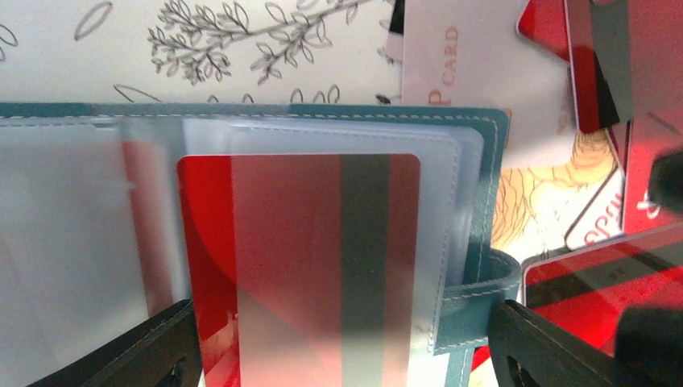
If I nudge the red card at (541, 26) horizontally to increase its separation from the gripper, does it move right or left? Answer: Right
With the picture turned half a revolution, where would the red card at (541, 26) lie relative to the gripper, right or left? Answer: Left
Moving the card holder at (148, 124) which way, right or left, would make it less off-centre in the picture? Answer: Right
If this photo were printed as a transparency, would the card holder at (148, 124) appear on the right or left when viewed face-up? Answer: Left
